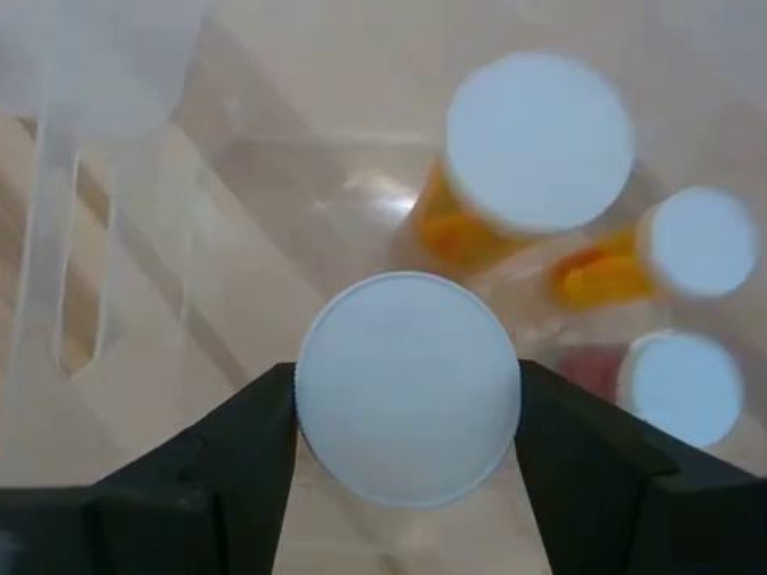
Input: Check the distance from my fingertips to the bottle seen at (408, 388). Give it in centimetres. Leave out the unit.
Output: 1.4
